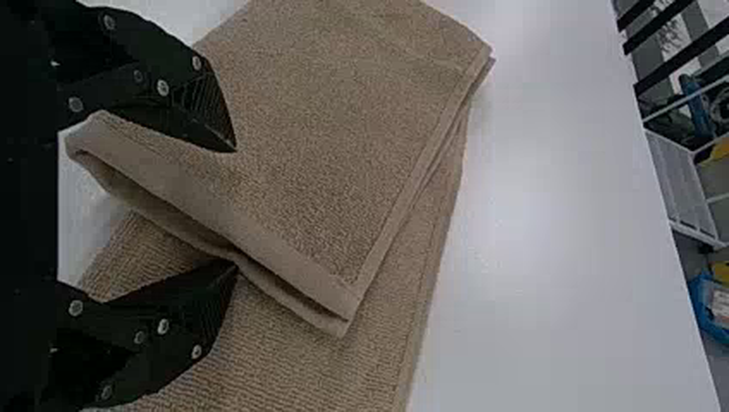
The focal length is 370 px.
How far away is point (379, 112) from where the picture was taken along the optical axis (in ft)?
0.827

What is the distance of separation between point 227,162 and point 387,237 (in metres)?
0.100

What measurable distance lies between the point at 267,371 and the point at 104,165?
0.431 ft

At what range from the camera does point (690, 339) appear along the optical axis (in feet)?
0.976

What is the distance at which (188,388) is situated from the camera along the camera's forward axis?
0.536 ft

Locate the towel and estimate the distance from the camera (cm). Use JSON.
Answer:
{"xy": [361, 121], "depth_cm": 24.4}

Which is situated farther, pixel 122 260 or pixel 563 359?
pixel 563 359

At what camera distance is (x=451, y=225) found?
0.259 meters

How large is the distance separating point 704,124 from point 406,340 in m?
2.537

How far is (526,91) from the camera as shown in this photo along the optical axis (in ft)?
1.184

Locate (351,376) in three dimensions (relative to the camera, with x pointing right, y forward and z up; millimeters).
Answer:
(-9, 188, -87)

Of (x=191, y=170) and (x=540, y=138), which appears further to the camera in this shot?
(x=540, y=138)

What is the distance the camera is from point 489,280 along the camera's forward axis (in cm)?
25.1

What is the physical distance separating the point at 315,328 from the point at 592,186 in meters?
0.280

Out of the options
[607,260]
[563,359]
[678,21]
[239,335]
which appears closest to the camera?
[239,335]

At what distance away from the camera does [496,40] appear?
380 mm

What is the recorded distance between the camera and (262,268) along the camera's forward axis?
198mm

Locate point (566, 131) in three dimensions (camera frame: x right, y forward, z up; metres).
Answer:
(0.189, 0.357, 0.070)
